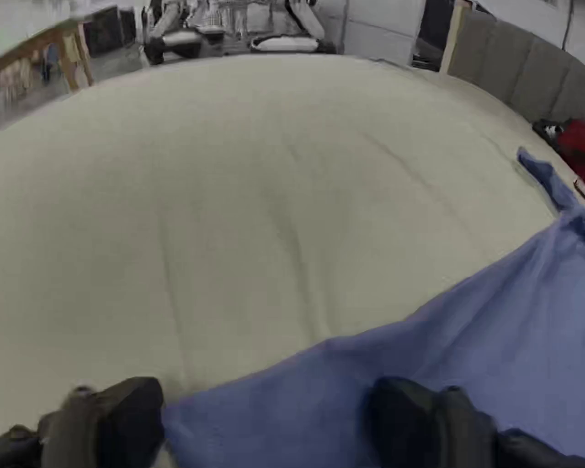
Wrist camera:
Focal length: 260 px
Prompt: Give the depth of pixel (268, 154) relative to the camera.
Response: 203 mm

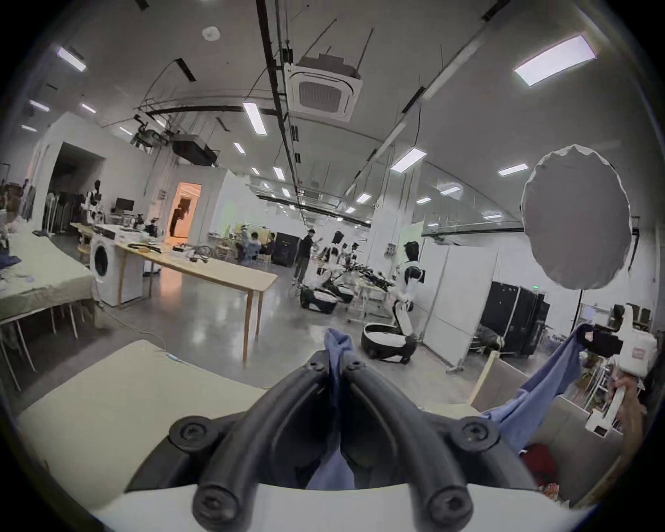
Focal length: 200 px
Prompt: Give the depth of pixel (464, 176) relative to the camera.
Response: 5611 mm

